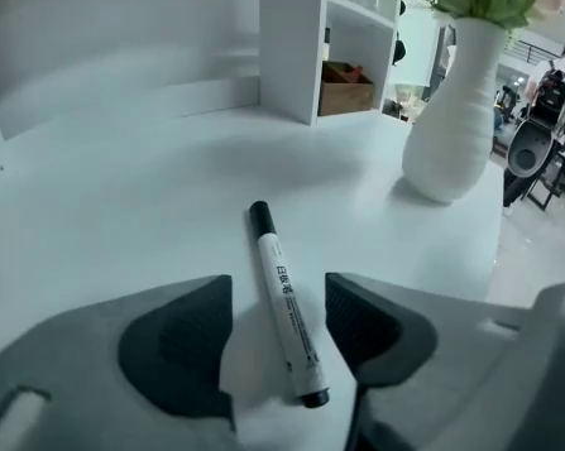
Q: For this photo, is the marker @ (272,259) or the spot at pixel (185,344) closer to the camera?
A: the spot at pixel (185,344)
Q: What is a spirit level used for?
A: A spirit level is used to check whether a surface is perfectly horizontal or vertical.
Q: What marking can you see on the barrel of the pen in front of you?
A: There is dark printed lettering, including Chinese characters, along its barrel.
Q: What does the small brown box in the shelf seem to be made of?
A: It seems to be made of wood.
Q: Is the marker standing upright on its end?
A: No, the marker is lying on its side.
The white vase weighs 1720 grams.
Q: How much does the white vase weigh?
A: The white vase weighs 1720 grams.
